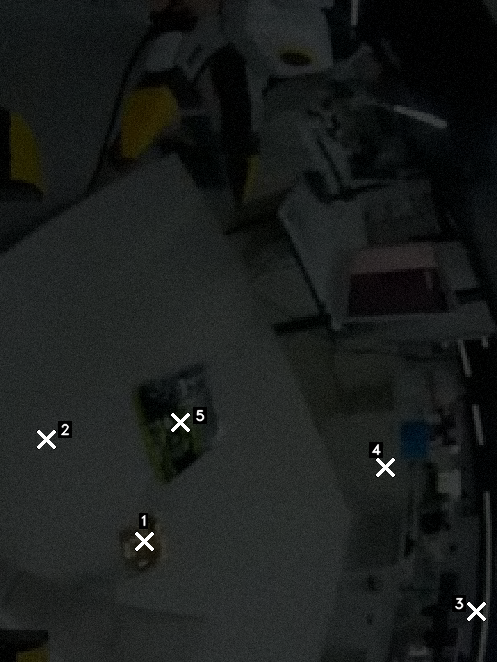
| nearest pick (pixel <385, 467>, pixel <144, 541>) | Pixel <144, 541>. |
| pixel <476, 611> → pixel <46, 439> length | 549.6 centimetres. |
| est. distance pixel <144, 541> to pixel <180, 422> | 15.3 centimetres. |
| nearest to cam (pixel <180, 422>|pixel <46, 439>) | Pixel <46, 439>. |
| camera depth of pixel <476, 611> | 314.4 centimetres. |
